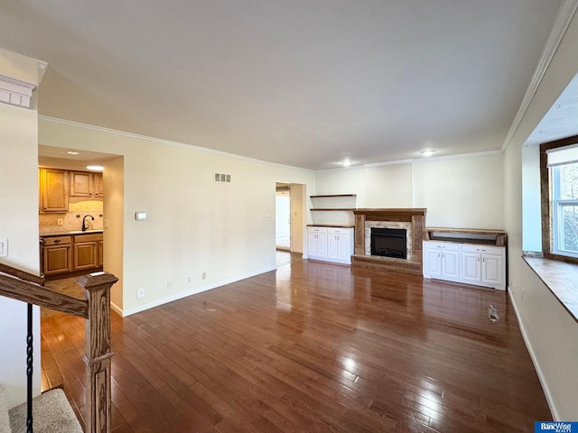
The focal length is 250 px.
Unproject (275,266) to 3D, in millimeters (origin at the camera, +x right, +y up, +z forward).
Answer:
(-331, -1267, 6254)

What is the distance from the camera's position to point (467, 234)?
528 cm

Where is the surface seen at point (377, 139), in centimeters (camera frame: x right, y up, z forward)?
(145, 126, 405)

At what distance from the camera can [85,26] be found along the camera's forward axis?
150 centimetres

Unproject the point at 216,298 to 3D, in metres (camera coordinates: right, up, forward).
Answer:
(-1.24, -1.39, 4.21)

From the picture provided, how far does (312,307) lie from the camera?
378 centimetres

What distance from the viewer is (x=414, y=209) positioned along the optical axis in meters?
5.59

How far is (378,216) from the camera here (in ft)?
21.1

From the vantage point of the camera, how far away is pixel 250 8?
53.9 inches

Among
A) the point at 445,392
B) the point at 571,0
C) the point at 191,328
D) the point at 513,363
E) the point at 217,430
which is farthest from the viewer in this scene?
the point at 191,328

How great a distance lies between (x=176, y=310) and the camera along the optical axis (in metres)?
3.71

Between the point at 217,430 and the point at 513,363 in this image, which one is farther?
the point at 513,363

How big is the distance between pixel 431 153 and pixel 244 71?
15.1 ft

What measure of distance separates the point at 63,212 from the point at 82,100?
15.1ft

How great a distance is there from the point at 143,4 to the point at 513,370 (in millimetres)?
3967

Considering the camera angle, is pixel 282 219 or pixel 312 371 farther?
pixel 282 219

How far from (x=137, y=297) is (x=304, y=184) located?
197 inches

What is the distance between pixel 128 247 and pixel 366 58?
3.74m

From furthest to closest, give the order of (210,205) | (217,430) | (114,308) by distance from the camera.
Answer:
1. (210,205)
2. (114,308)
3. (217,430)

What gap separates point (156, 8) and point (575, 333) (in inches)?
118

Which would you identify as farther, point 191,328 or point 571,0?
point 191,328

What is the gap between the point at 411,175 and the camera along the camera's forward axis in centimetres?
591

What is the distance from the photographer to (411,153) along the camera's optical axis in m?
5.18
